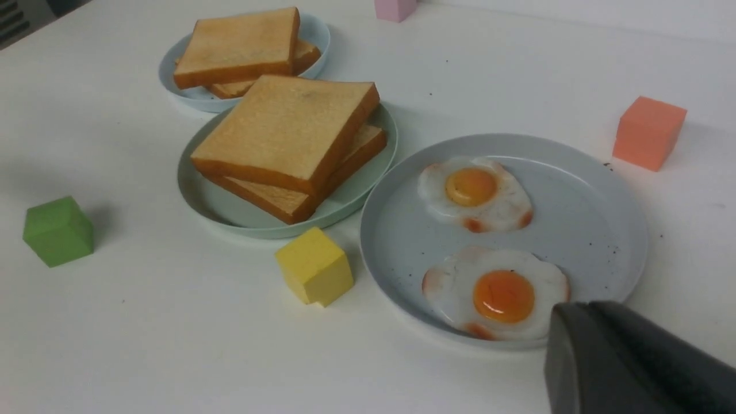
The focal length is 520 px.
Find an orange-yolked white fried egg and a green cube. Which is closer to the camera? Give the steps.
Orange-yolked white fried egg: at (491, 289), depth: about 32.8 cm
Green cube: at (57, 230), depth: about 39.0 cm
Depths: 32.8 < 39.0
Closer to the camera: orange-yolked white fried egg
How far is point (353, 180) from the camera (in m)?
0.430
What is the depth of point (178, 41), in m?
0.597
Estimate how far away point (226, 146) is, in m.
0.415
